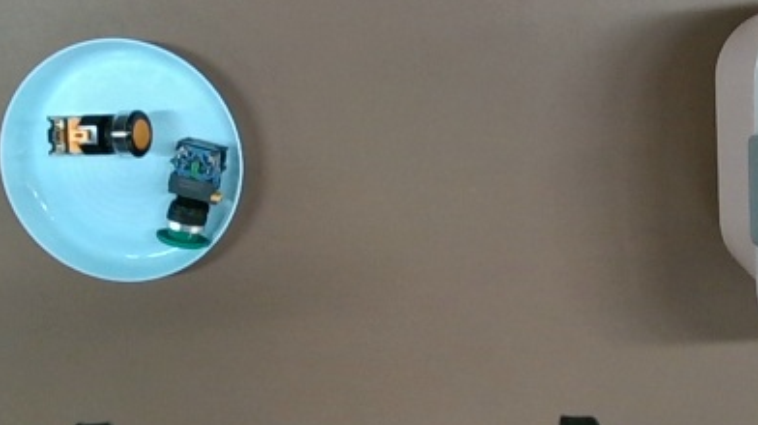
Operator: Tell me if the light blue plate at 93,209 would slide into a 3.8 in opening without touching the sides.
Robot: no
